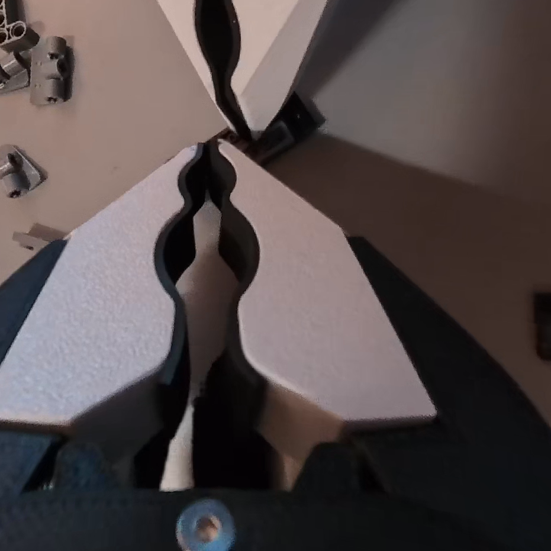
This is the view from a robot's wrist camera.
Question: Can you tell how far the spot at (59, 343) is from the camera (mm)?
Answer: 72 millimetres

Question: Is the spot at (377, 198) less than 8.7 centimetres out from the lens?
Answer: No

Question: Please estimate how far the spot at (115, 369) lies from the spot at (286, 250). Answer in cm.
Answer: 3.9 centimetres

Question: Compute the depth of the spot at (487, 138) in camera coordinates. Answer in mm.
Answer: 143 millimetres

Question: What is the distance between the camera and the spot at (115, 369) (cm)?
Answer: 7.0 centimetres

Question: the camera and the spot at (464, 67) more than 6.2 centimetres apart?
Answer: Yes

